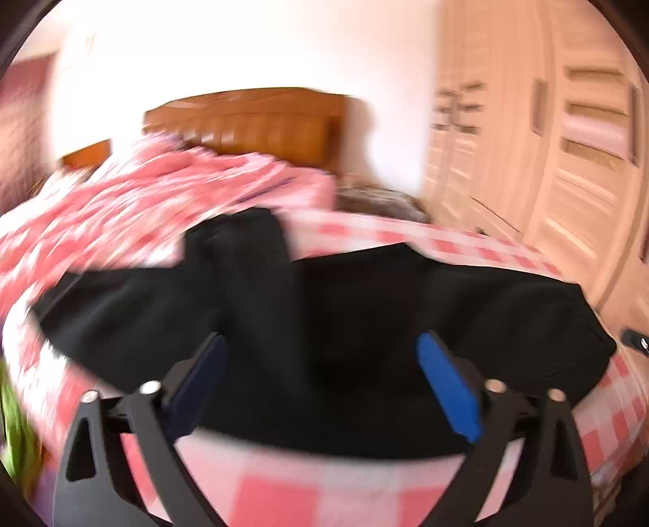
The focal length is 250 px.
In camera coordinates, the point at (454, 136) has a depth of 113 cm.
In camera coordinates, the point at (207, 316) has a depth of 25 cm.
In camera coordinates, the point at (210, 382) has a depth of 9 cm.
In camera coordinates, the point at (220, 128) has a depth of 146 cm.
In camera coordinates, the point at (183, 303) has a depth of 27 cm.
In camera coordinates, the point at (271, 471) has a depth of 13 cm.
